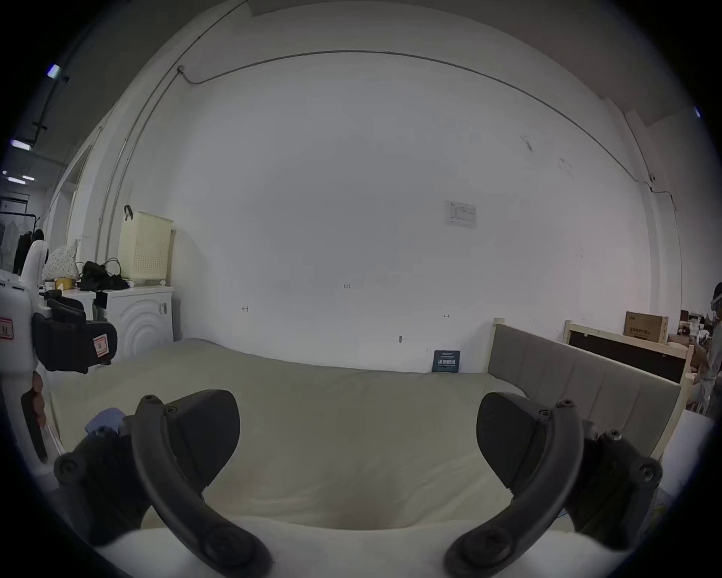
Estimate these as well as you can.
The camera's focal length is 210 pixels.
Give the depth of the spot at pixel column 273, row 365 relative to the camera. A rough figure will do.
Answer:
Roughly 1.03m.
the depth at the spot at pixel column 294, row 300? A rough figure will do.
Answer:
The depth is 1.21m.
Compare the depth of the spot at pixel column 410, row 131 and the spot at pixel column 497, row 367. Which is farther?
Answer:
The spot at pixel column 410, row 131, it's more distant.
